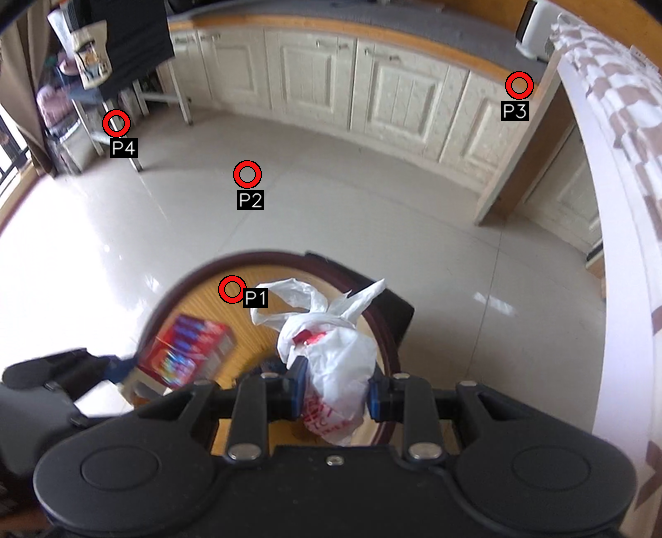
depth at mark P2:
1015 mm
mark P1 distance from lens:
319 mm
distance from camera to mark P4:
797 mm
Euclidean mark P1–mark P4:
1049 mm
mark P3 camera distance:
580 mm
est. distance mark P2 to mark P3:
926 mm
